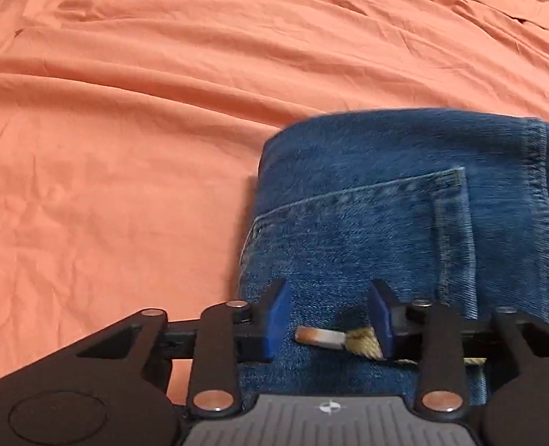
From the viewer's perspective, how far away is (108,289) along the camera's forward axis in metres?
0.224

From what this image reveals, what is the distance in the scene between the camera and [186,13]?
1.483 feet

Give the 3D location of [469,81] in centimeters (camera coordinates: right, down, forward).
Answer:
(24.1, -17.7, 41.9)

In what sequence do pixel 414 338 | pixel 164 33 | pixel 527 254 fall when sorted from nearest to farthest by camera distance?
pixel 414 338 < pixel 527 254 < pixel 164 33

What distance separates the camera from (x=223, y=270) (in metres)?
0.242

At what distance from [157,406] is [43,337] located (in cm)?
18.6

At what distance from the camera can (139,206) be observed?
0.263 meters

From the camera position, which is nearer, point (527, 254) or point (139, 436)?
point (139, 436)

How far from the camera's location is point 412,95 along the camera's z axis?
37.5 cm

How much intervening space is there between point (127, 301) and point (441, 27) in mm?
591

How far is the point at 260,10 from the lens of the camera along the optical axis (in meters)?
0.474

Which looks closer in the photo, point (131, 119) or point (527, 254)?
point (527, 254)

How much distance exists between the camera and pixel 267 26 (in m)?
0.456

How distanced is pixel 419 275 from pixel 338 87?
0.278 metres

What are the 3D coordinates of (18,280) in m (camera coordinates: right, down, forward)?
(-0.173, 0.041, 0.218)

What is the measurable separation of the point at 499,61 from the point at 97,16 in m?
0.587

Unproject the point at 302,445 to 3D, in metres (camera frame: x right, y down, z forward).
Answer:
(0.003, 0.035, 0.054)

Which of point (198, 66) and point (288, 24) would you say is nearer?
point (198, 66)

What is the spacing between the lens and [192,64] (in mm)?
365

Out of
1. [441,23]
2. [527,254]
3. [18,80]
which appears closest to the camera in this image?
[527,254]

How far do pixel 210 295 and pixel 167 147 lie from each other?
0.130 metres

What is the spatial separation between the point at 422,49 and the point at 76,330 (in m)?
0.497

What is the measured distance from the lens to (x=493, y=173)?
0.488 ft
